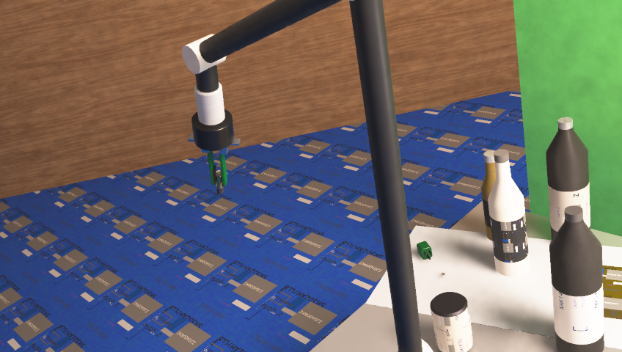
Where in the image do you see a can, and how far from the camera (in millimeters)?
(452, 322), 1306 millimeters

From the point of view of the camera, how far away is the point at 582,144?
1.464 m

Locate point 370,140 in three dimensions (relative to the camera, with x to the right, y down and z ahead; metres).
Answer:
(0.083, -0.049, 0.931)

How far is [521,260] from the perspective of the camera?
1501 millimetres

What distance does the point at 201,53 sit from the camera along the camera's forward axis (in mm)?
1175

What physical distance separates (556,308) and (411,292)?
35.5 cm

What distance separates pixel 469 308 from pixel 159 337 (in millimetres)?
1715

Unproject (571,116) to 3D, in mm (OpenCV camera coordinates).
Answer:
(695, -157, 1787)

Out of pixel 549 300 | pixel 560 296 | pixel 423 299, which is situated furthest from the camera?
pixel 423 299

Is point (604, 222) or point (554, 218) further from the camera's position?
point (604, 222)

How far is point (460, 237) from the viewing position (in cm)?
169.3

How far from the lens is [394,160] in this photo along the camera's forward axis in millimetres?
939

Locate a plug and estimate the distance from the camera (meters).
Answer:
(424, 250), 1.635 meters

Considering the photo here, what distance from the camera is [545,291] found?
1.455 metres

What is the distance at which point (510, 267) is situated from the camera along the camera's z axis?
1509 millimetres

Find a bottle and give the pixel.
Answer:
(577,285)

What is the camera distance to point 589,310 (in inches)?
47.69

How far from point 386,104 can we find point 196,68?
44.1cm

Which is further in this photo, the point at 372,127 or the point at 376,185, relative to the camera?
the point at 376,185

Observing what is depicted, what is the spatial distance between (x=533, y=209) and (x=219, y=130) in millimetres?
1152
